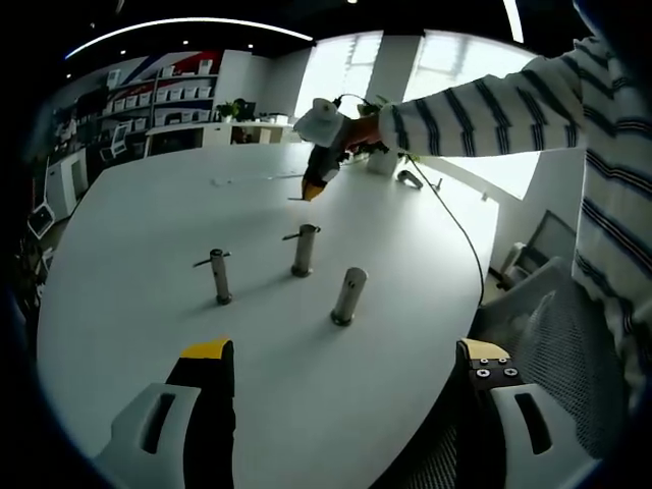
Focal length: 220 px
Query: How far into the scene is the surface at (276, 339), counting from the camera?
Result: I'd say 0.187 meters.
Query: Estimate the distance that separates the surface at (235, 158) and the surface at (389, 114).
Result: I get 0.625 meters.
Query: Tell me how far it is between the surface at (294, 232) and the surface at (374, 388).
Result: About 0.262 meters, straight-line.
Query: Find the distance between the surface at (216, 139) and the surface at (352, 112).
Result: About 2.002 meters, straight-line.
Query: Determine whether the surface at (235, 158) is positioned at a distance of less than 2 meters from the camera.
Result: yes
